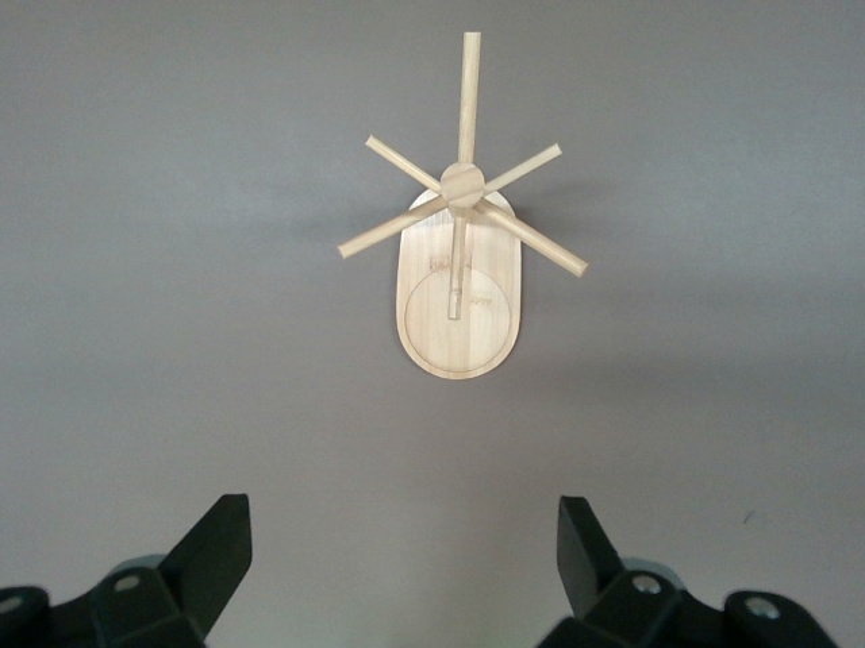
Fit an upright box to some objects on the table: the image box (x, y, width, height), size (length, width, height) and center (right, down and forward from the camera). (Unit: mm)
1. wooden mug rack: [338, 32, 250, 347]; [244, 214, 290]; [27, -51, 440] mm

